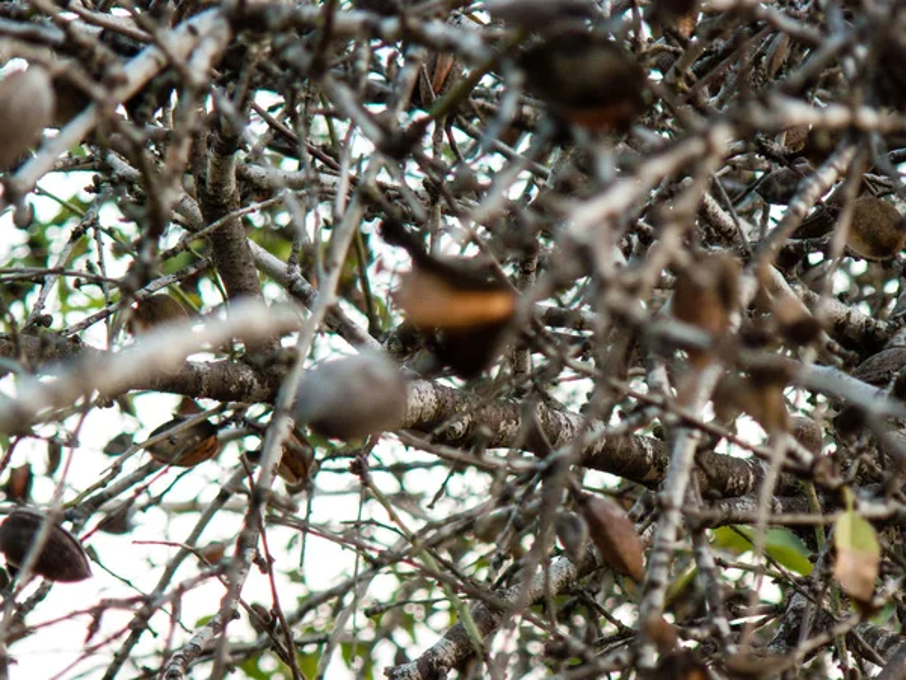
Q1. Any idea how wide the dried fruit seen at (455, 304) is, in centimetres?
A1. 2.6 centimeters

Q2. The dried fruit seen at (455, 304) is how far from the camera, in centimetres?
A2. 46.5 centimeters

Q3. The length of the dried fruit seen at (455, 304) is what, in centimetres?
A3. 4.8 centimeters

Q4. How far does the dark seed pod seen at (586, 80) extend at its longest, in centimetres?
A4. 3.6 centimeters

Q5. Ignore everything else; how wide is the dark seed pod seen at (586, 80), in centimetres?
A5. 2.5 centimeters

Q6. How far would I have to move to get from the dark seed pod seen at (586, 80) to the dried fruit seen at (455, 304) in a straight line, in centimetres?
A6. 7.0 centimeters

